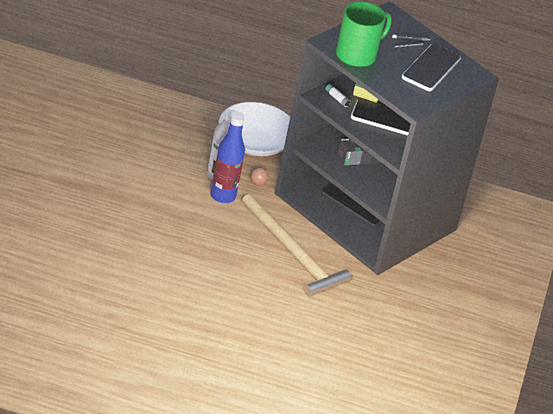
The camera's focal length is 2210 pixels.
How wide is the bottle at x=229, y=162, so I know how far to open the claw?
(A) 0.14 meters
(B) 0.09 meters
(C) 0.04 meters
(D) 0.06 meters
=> (D)
